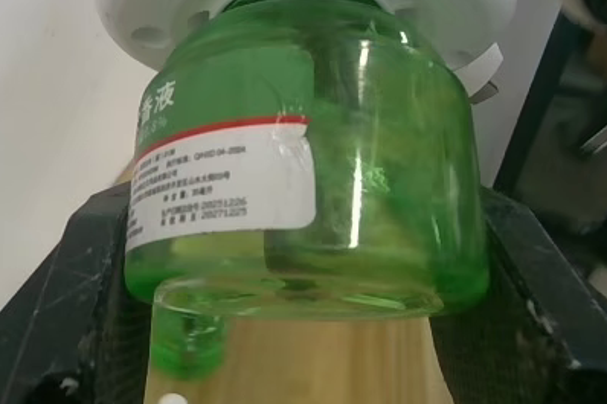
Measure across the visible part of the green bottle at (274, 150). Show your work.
Actual span ≈ 4.0 cm
Endpoints: (136, 150), (475, 150)
Apparent span = 475 - 136 = 339 px
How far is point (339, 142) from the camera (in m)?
0.06
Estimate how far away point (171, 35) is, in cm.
8.8
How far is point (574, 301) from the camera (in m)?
0.06
